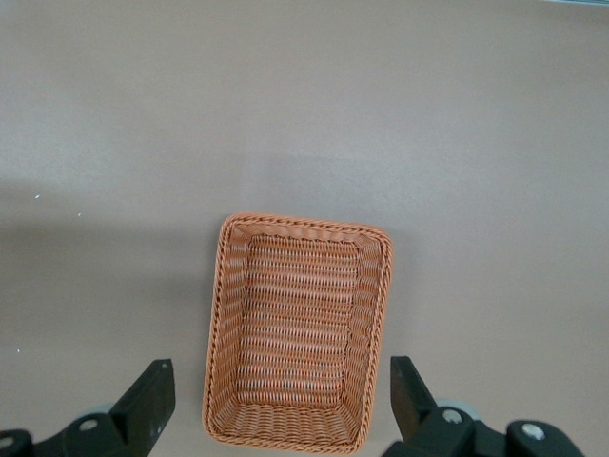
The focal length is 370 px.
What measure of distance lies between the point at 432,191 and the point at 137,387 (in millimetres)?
518

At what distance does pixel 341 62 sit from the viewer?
0.549 meters

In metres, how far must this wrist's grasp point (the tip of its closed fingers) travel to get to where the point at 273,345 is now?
0.428

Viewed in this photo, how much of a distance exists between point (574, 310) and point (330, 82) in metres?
0.522

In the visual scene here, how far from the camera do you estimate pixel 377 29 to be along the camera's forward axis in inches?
21.47

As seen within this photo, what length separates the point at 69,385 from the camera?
579 mm

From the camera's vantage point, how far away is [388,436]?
0.586m

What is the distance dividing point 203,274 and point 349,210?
0.247 meters

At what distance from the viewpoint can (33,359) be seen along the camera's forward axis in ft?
1.898

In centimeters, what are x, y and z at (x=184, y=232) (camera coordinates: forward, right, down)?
(56.7, -18.9, 0.4)

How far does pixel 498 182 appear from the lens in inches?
22.12

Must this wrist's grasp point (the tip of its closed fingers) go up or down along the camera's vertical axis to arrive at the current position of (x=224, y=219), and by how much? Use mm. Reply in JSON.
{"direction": "up", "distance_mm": 76}

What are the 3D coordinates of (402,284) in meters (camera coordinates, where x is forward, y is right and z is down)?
(0.573, 0.148, 0.084)

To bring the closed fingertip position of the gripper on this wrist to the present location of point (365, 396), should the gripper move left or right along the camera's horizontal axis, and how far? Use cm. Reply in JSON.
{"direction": "right", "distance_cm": 9.5}

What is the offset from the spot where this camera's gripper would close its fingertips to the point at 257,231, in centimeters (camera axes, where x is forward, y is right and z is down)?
(38.7, -6.3, -5.7)

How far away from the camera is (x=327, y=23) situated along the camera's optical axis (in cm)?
54.5

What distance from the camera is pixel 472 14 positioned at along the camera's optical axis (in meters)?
0.545

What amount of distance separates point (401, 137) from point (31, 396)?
27.83 inches

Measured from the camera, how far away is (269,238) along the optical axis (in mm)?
564

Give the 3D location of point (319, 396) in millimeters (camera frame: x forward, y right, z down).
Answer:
(579, 20, 263)

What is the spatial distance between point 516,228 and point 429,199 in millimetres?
144

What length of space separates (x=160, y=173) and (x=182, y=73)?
15.3 centimetres
